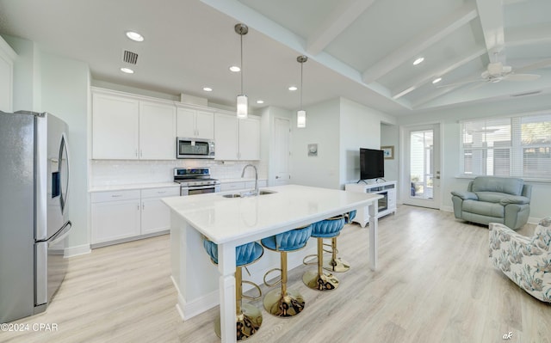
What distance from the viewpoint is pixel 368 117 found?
513cm

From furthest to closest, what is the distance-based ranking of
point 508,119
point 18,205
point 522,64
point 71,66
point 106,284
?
point 508,119 → point 522,64 → point 71,66 → point 106,284 → point 18,205

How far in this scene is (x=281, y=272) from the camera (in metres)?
1.84

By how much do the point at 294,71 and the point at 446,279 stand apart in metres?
3.24

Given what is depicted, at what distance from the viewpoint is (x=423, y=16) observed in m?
2.46

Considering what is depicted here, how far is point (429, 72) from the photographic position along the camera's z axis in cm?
373

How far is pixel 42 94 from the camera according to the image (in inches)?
106

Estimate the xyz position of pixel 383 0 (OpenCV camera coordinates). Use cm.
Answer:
(113, -179, 220)

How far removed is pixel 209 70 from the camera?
3127mm

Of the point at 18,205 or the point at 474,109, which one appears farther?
the point at 474,109

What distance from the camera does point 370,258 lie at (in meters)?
2.50

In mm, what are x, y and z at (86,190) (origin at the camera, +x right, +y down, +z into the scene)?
(-2652, 266, 2945)

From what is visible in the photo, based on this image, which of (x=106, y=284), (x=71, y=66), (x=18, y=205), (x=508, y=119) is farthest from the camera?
(x=508, y=119)

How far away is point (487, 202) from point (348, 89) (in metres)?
3.55

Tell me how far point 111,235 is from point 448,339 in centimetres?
408

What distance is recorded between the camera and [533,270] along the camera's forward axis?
1.90m

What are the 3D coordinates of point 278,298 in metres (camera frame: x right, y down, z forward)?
(0.03, 1.17, 1.93)

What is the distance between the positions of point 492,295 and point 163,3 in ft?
13.4

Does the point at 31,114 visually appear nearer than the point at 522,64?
Yes

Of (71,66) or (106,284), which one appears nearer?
(106,284)

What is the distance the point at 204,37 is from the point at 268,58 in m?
0.81

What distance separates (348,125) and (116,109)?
431cm

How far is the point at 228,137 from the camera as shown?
4.73 m
